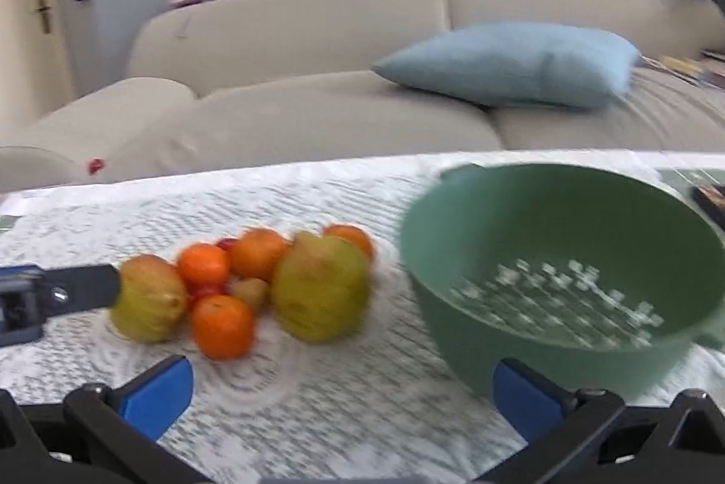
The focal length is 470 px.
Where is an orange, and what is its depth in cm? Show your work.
Pixel: (224, 326)
Edge pixels: (223, 295), (223, 359)
Apparent span = 359 − 295 = 64 px
Actual span ≈ 4.2 cm
Depth = focal length × actual span / apparent span = 470 × 4.2 / 64 = 30.8 cm
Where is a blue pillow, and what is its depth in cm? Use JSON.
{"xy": [490, 64], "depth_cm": 70.9}
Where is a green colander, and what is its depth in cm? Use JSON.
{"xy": [587, 275], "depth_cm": 31.8}
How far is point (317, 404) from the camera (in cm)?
26.2
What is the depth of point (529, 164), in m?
0.317
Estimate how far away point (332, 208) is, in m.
0.480
